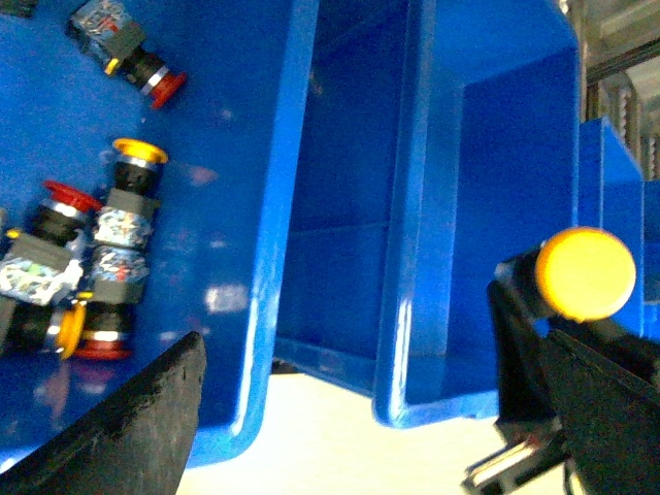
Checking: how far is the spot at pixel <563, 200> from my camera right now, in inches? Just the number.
20
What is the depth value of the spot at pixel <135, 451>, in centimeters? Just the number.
7
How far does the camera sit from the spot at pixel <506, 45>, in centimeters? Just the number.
55
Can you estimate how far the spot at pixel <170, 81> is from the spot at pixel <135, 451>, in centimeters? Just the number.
30
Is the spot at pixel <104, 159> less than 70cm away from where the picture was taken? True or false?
true
